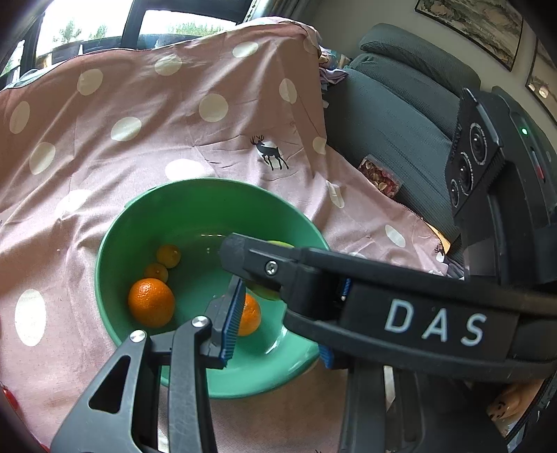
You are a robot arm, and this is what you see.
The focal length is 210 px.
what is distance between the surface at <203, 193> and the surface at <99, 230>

approx. 132 mm

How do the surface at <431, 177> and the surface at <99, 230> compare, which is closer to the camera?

the surface at <99, 230>

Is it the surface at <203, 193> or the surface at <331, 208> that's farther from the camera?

the surface at <331, 208>

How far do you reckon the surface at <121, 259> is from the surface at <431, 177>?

approx. 684 mm

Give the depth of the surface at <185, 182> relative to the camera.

approx. 203 mm

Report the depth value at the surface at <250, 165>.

approx. 409 mm

